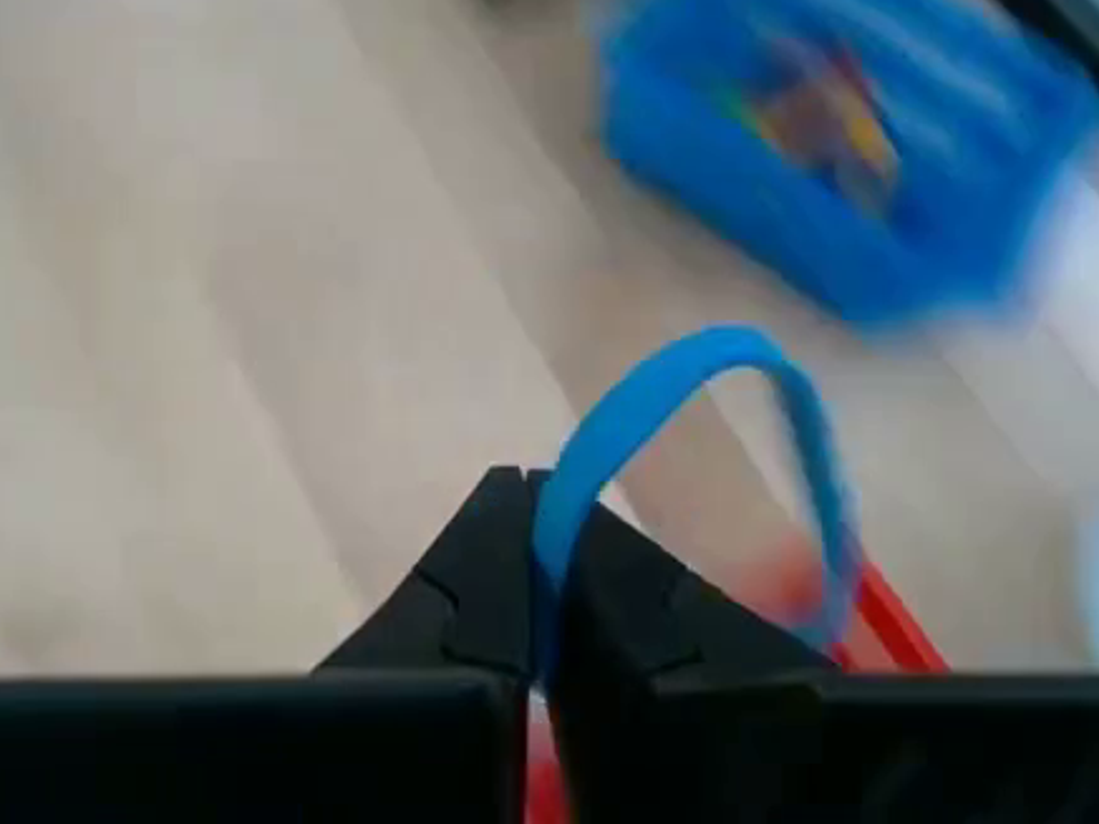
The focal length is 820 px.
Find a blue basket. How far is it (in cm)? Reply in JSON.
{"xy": [994, 109], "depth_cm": 30.9}
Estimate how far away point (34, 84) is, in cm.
30.1
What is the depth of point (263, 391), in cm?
26.9
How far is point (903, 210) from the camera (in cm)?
32.6
